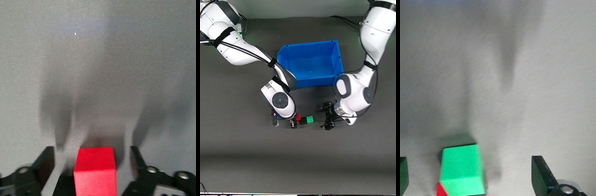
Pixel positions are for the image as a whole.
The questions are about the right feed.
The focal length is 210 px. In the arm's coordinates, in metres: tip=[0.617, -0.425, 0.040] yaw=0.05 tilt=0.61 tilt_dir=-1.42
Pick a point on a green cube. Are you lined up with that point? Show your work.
Green cube: at (463, 170)
Where the gripper would land if it went straight down: (468, 126)
Gap right in the image ≈ -0.007 m
Gap up in the image ≈ -0.023 m
Image right, in the arm's axes = (cos(yaw), sin(yaw)) = (cos(0.05), sin(0.05)) = (0.999, 0.050)
Image up, in the arm's axes = (-sin(yaw), cos(yaw)) = (-0.050, 0.999)
Move = gap right × image right + gap up × image up = -0.007 × (0.999, 0.050) + (-0.023) × (-0.050, 0.999) = (-0.006, -0.023) m
Goal = tip + move = (0.617, -0.425) + (-0.006, -0.023) = (0.611, -0.448) m
Length of the move = √((-0.006)² + (-0.023)²) = 0.024 m
Lined up (within 0.02 m)? 0.024 ≥ 0.02, so no
